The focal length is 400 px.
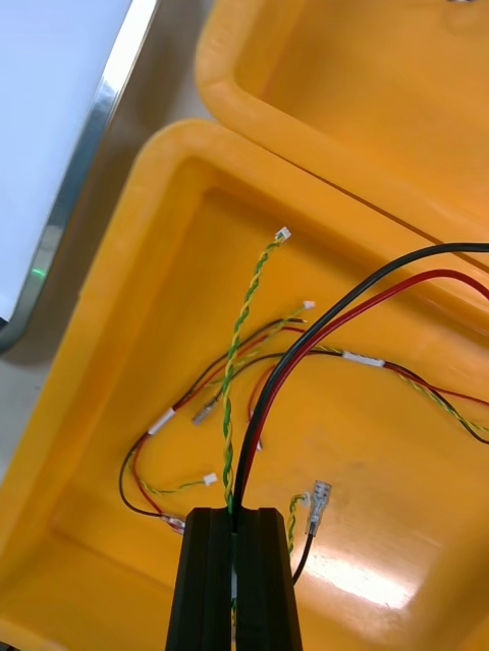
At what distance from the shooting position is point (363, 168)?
0.531ft

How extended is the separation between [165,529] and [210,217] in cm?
21.7

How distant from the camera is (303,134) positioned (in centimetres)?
16.0

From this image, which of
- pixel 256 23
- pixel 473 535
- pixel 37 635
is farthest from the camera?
pixel 473 535

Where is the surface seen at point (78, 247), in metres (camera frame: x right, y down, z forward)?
(-0.097, -0.048, 0.247)

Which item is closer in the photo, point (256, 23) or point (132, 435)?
point (256, 23)

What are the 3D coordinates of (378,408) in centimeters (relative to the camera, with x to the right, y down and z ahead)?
(8.9, 5.2, 24.9)

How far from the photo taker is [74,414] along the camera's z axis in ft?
0.70

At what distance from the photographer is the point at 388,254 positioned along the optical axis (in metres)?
0.17

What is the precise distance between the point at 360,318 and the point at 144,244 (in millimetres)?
133

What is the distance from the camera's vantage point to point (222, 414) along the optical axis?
0.849ft

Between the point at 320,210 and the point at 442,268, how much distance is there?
0.06 metres

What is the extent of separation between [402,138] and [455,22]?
58mm

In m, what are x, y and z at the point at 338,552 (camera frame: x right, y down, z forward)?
(0.071, 0.157, 0.275)

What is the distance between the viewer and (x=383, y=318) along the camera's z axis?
237 mm

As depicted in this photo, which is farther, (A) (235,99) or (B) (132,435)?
(B) (132,435)

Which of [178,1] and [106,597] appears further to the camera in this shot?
[106,597]

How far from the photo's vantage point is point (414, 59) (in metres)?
0.21

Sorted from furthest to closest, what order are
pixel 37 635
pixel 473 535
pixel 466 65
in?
pixel 473 535
pixel 37 635
pixel 466 65

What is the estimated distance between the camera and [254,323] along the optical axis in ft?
0.80

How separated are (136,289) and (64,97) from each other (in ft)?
0.39

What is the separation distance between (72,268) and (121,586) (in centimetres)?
22.4

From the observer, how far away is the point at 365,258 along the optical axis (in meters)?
0.19
